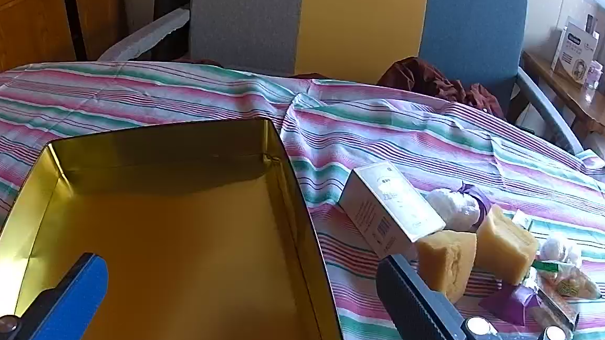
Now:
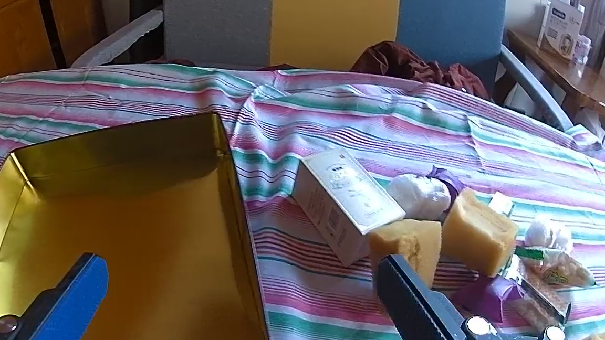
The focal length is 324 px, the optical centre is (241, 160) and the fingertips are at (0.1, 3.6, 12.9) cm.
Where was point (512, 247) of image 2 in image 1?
[532, 260]
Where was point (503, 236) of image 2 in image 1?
[527, 249]
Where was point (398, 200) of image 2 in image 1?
[438, 212]
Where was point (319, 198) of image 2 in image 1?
[369, 207]
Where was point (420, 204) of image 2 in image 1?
[454, 217]
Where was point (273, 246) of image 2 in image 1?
[326, 251]
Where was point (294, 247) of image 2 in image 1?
[345, 252]
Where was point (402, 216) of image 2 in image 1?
[442, 227]
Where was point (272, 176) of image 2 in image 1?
[318, 183]
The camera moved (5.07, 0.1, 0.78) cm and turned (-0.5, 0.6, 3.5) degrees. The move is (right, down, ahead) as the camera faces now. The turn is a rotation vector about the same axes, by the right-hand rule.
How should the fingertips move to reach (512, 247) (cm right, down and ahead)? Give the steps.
Match in image 1: (532, 260)
Lens distortion: too large to triangulate
Depth by eye ≈ 20.0 cm
Right of the camera ≈ 23.7 cm
Down from the camera ≈ 7.7 cm
From the fingertips = (right, down, depth) − fingertips = (23.7, 7.7, 20.0) − (0.1, 3.6, 12.9) = (23.6, 4.1, 7.1) cm
Between the fingers? no
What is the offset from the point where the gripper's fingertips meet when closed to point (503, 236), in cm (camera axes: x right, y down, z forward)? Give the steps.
Match in image 1: (527, 249)
Lens distortion: too large to triangulate
Depth by eye ≈ 19.9 cm
Right of the camera ≈ 22.0 cm
Down from the camera ≈ 6.4 cm
From the fingertips = (right, down, depth) − fingertips = (22.0, 6.4, 19.9) − (0.1, 3.6, 12.9) = (21.9, 2.8, 7.0) cm
Between the fingers? no
